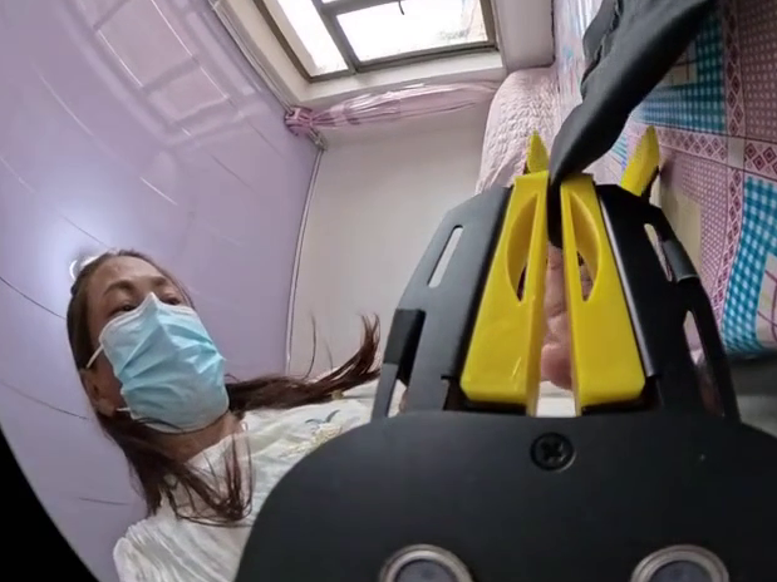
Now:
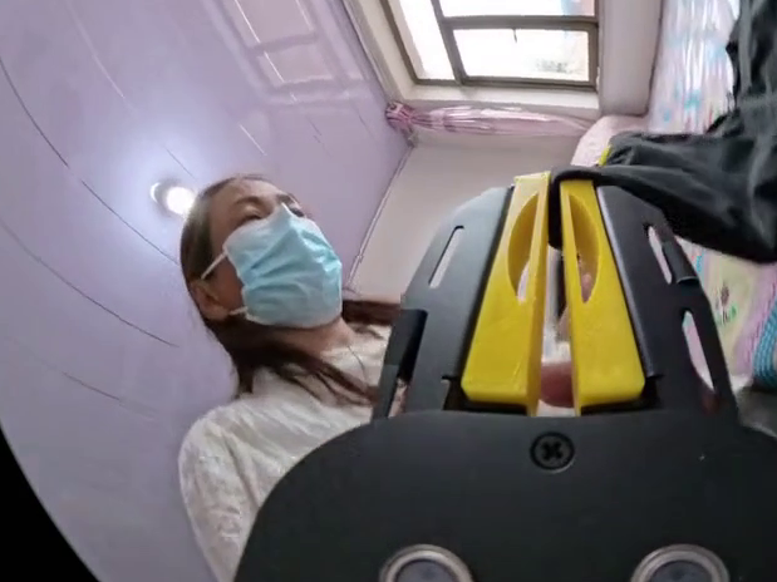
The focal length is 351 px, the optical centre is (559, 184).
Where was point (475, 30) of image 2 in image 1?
[359, 11]
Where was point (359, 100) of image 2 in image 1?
[255, 116]
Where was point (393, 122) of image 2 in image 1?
[294, 129]
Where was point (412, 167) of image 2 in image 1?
[325, 173]
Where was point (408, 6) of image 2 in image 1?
[286, 2]
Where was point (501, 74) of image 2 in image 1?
[395, 52]
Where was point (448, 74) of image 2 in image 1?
[341, 64]
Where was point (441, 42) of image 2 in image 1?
[326, 31]
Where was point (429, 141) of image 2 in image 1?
[338, 140]
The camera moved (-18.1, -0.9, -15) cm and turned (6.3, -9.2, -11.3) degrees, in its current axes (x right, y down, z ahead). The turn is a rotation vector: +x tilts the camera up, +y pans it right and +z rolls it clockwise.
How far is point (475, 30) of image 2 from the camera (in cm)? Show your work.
In image 1: (359, 11)
Lens distortion: too large to triangulate
Depth ≈ 291.7 cm
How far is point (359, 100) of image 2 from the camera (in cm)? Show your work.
In image 1: (255, 116)
Lens distortion: too large to triangulate
Depth ≈ 288.5 cm
